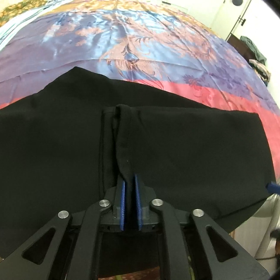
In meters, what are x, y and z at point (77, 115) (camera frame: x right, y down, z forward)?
(-0.067, -0.027, 0.131)

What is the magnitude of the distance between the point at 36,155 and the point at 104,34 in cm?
33.5

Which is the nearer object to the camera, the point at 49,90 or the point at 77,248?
the point at 77,248

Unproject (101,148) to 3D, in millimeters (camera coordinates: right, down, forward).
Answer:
(-37, 8, 124)

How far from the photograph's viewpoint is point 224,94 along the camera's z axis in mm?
253

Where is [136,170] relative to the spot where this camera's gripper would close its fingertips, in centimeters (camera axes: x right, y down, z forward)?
(0.9, -0.8, -0.6)

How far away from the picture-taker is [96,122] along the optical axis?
13.4 cm

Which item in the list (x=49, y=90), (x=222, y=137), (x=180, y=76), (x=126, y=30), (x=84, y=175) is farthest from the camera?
(x=126, y=30)

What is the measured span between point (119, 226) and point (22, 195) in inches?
4.17

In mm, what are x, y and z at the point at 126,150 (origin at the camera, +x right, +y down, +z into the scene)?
(-13, 10, 126)

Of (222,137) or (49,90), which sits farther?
(222,137)

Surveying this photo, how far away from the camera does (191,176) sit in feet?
0.43

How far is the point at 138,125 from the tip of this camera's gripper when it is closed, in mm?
54

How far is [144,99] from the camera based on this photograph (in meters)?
0.16

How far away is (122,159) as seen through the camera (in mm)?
121

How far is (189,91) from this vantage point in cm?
22.2

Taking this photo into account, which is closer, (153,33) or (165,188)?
(165,188)

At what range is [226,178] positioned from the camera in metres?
0.14

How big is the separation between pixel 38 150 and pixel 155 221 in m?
0.12

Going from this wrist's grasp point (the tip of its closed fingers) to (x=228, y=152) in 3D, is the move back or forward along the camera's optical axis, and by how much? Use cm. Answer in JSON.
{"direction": "forward", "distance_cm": 3.3}

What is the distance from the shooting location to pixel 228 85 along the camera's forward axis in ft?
0.94

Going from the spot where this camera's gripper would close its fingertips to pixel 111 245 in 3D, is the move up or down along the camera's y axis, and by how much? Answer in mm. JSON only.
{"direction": "down", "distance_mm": 58}

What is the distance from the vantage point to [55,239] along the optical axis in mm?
39

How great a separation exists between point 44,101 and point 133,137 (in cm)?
11.6

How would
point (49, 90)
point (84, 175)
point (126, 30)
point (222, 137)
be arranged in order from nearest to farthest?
1. point (84, 175)
2. point (49, 90)
3. point (222, 137)
4. point (126, 30)

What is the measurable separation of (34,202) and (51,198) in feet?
0.07

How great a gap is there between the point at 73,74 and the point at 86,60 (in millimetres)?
93
